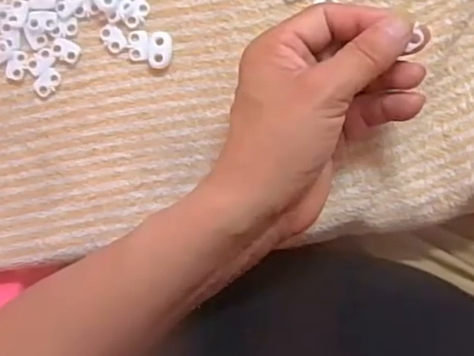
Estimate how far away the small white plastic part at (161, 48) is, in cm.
36.9
